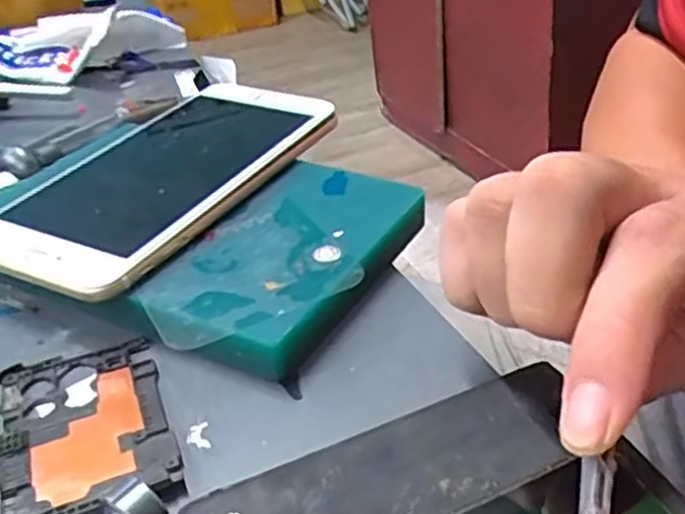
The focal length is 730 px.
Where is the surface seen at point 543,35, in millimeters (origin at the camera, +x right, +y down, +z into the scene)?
(500, -550, 1775)

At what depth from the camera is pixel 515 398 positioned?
19.4 centimetres

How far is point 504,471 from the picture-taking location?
6.91 inches

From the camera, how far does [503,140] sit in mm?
1920

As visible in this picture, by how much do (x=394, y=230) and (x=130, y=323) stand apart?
100 millimetres

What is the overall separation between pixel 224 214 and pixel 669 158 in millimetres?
201

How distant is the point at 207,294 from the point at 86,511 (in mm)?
78

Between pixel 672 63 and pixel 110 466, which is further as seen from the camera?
pixel 672 63

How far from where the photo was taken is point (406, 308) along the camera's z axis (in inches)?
10.29

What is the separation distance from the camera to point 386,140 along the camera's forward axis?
197.7 cm

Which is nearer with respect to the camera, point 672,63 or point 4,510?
point 4,510

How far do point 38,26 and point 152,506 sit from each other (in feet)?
1.328

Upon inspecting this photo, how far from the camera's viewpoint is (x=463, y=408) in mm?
195

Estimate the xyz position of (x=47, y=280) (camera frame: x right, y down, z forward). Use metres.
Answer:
(-0.100, 0.008, 0.257)

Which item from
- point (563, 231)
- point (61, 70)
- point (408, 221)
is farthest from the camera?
point (61, 70)

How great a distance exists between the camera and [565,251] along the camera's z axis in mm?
167

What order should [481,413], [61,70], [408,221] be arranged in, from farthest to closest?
[61,70]
[408,221]
[481,413]

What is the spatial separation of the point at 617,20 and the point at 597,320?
1.493 metres

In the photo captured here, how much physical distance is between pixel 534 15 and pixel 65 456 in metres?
1.776

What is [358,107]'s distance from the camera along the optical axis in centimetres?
221.8

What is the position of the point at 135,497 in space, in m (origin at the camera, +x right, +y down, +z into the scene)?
(-0.050, 0.059, 0.181)

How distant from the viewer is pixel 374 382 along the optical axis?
22.9 cm

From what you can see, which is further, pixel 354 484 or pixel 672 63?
pixel 672 63
